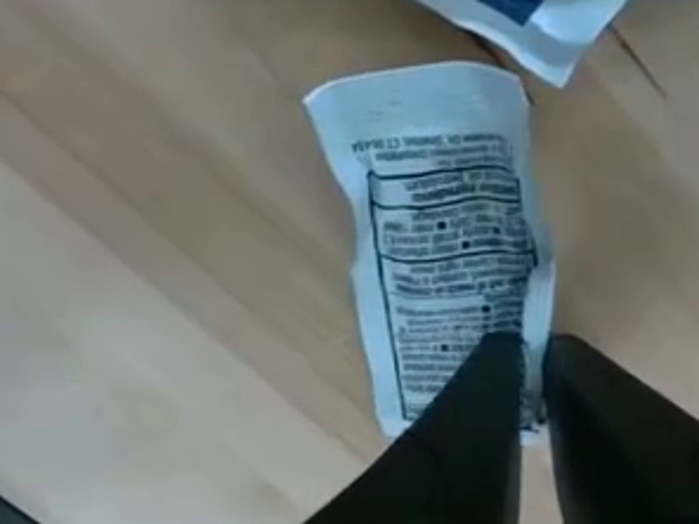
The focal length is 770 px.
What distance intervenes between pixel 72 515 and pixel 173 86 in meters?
0.09

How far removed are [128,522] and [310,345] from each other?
2.45 inches

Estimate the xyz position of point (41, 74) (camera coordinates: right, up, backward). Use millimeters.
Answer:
(-38, 24, -103)

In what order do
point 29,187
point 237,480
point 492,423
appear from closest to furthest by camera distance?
point 492,423 < point 29,187 < point 237,480

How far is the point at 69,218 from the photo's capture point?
0.12 metres

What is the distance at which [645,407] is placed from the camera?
0.252 feet

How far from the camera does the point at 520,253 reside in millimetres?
95

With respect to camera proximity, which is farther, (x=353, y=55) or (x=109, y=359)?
(x=109, y=359)

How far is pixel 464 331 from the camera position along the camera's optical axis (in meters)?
0.10

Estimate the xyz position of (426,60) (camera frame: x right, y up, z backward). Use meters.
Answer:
(0.009, 0.023, -0.086)

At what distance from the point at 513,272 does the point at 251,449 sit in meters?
0.06

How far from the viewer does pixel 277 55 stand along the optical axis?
0.09 meters

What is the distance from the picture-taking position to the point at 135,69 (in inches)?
3.88

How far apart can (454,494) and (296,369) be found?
57mm

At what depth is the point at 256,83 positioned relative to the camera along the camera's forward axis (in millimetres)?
95

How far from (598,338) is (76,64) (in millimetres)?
75

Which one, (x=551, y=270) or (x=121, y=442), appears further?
(x=121, y=442)

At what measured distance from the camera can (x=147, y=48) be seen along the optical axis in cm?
9.7

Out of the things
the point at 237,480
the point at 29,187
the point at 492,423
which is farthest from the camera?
the point at 237,480

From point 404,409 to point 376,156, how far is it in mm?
40

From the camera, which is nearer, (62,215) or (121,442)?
(62,215)

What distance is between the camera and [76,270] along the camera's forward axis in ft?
0.39

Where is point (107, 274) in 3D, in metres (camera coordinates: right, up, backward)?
(-0.034, -0.002, -0.118)
